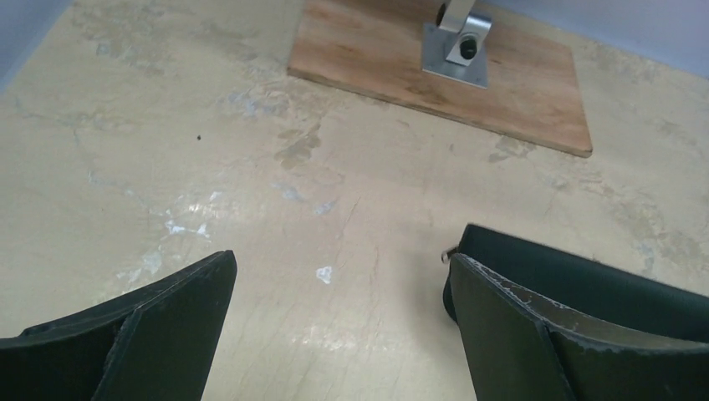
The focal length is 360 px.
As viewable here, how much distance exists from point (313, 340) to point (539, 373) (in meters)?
0.274

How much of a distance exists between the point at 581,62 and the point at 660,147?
0.191m

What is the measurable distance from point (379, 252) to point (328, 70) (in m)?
0.236

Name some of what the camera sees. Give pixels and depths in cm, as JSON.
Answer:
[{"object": "pouch", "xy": [585, 280], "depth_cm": 26.5}]

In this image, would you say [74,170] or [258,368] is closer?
[258,368]

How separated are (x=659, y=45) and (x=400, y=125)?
61.3 centimetres

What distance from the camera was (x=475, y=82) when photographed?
50.1 cm

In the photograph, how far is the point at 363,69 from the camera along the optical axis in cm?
46.2

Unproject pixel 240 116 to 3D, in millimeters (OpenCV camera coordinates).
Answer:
(-134, -97, 400)

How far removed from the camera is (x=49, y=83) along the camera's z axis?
0.360m

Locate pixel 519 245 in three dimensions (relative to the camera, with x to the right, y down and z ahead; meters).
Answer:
(0.129, 0.034, 0.289)

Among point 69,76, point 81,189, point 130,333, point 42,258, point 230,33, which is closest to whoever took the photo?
point 130,333

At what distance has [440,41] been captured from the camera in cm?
51.7

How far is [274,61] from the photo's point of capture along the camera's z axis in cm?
44.5

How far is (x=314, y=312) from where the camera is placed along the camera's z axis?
0.333 meters

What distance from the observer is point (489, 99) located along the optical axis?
19.68 inches

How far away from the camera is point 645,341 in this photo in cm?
6.6

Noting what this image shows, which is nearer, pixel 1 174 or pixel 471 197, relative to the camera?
pixel 1 174
